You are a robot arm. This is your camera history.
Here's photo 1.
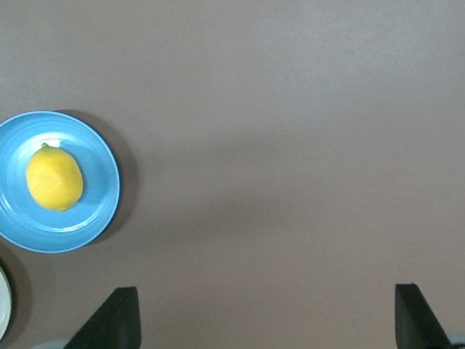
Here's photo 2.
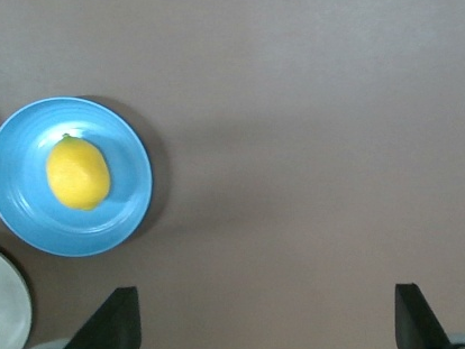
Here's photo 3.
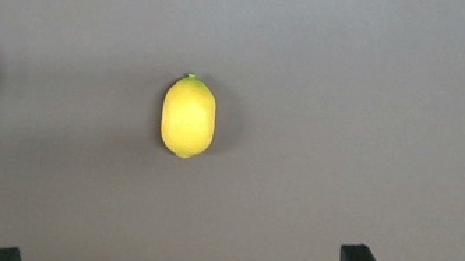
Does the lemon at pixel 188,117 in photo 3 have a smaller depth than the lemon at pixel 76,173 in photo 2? no
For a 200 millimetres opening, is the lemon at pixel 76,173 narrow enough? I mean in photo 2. yes
